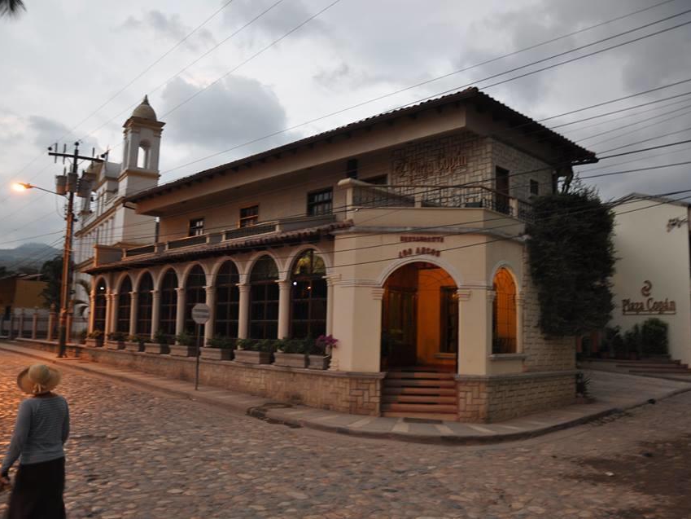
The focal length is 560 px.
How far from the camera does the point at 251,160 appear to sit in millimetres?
20705

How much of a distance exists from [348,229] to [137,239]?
99.8ft

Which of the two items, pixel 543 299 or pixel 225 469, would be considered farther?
pixel 543 299

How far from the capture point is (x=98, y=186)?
52.3 metres

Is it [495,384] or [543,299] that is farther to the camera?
[543,299]

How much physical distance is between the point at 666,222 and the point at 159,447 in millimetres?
24643

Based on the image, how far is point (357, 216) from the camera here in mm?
14661

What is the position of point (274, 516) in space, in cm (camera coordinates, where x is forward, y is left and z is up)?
(653, 82, -296)

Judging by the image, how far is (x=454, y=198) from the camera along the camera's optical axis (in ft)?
52.3

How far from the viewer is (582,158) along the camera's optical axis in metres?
18.9

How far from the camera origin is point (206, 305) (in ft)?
61.2

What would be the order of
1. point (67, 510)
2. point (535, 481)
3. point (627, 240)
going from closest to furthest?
point (67, 510) < point (535, 481) < point (627, 240)

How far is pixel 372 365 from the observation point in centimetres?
1407

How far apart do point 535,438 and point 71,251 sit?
2657cm

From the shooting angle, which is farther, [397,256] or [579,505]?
[397,256]

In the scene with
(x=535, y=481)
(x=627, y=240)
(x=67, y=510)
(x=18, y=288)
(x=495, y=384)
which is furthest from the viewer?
(x=18, y=288)

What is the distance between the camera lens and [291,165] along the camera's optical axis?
64.5ft

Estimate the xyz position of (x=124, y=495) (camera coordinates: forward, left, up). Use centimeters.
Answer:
(711, 275, -295)

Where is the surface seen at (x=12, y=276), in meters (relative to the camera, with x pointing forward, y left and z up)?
(53.71, 31.21, -1.60)

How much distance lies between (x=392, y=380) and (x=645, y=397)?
30.8 ft

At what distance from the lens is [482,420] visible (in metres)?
13.2

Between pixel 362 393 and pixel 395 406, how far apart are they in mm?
899

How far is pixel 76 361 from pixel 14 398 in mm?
13356
